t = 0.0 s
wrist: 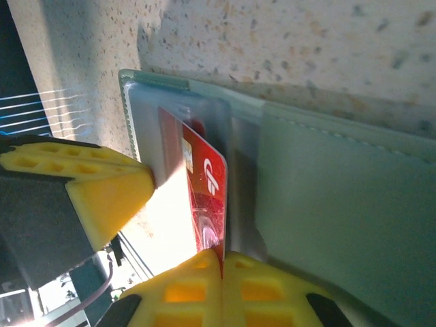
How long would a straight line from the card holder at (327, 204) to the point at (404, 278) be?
Around 0.9 in, point to point.
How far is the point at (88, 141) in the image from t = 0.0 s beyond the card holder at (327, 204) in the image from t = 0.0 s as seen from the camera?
Around 8.9 in deeper.
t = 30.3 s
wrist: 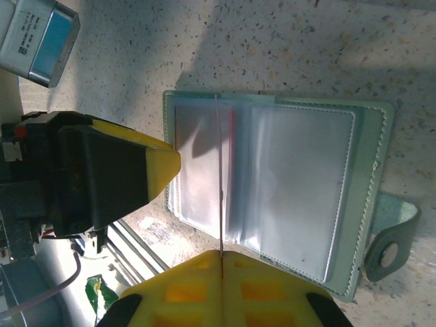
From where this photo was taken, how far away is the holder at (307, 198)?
The camera is 5.7 in from the holder at (307, 198).
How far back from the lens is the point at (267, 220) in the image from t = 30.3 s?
Roughly 6.5 in from the viewpoint.
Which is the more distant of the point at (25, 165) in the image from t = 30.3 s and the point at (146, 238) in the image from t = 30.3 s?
I think the point at (146, 238) in the image from t = 30.3 s.
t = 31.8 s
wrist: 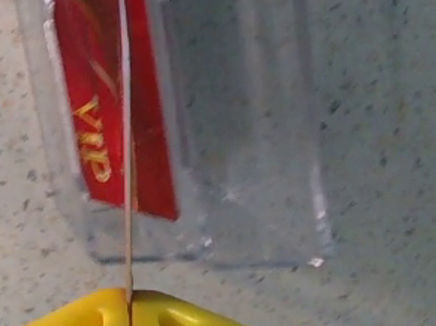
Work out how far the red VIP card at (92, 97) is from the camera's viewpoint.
About 7.1 in from the camera.
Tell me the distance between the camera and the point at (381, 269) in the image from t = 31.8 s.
Somewhere near 9.6 in.
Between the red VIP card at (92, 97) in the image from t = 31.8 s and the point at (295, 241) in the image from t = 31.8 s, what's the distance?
It's about 4.0 in.
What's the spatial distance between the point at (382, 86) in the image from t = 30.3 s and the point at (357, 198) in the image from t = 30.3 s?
Around 2.1 in, point to point.
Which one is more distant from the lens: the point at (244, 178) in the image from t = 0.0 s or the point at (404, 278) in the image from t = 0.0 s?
The point at (244, 178) in the image from t = 0.0 s is the farther one.
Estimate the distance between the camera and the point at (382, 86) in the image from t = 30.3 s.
It's roughly 4.6 in from the lens.
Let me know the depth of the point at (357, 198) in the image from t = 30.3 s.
It's 5.0 in away.
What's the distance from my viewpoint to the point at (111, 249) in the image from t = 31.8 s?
Depth: 9.0 in.
